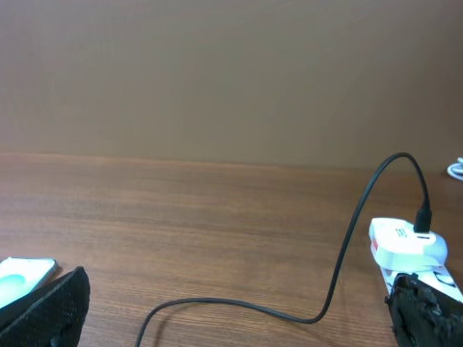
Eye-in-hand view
Query: How far away along the pointing direction is the phone at <18, 275> from the gripper fingertips, in inches?
Result: Looks like 7.6 in.
Query: Must the jaws be moved left so they line up with the phone at <18, 275>?
Result: Yes.
